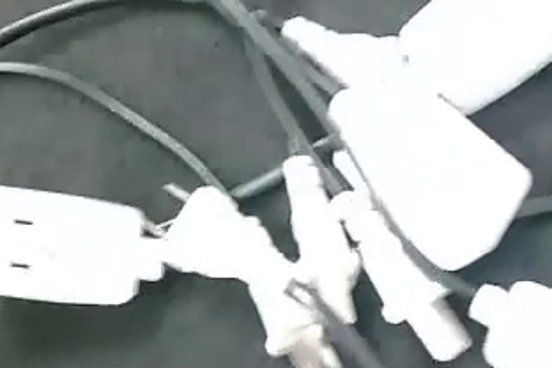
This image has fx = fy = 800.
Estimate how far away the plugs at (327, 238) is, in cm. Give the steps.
Actual size ≈ 1.4 cm
Edges: (297, 243), (346, 235)
Size in the image = √((346 - 297)² + (243 - 235)²) = 50 px
Distance = focal length · actual size / size in the image = 800 · 1.4 / 50 = 22.4 cm
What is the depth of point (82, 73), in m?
0.26
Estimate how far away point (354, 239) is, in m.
0.23
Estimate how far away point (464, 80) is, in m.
0.23
